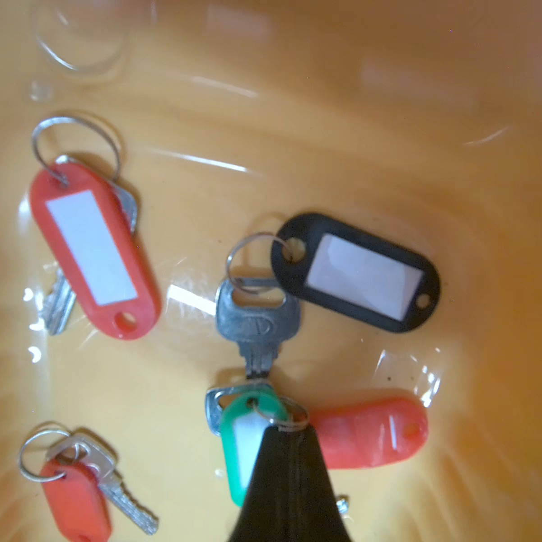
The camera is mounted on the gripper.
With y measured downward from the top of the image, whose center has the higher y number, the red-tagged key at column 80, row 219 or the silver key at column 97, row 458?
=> the silver key
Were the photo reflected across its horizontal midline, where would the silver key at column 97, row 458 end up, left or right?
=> left
